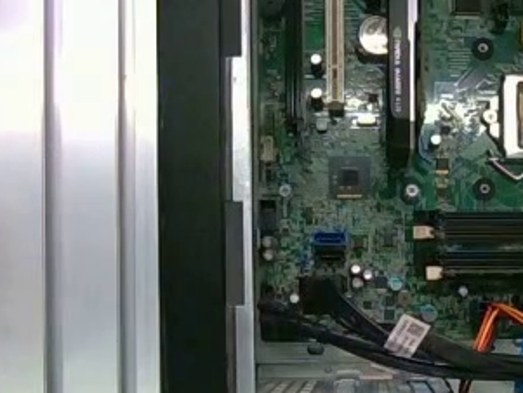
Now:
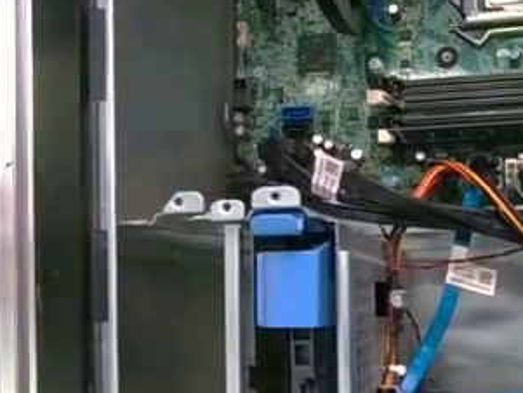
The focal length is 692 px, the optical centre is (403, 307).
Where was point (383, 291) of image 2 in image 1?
out of view
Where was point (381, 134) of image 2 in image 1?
[429, 271]
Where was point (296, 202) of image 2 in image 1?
out of view
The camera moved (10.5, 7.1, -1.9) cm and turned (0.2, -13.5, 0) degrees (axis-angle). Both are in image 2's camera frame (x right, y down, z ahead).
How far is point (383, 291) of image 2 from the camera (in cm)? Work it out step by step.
Same point in image 1: out of view, so can't triangulate
Estimated depth ≈ 30.5 cm
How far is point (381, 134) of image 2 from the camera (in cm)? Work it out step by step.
Same point in image 1: (429, 271)
Lens distortion: small
With the camera's turn undone = (429, 271) rotated by (-0.2, 13.5, 0) degrees = (597, 272)
Shift in x = 597 − 381 = 216 px
Pixels from centre = 597 − 403 = 194 px
Depth = (focal length × move right − pixels from centre × move ahead) ÷ shift = (692 × 10.5 − 194 × (-1.9)) ÷ 216 = (7266 − (-368.6)) ÷ 216 = 7634.6 ÷ 216 = 35.3 cm
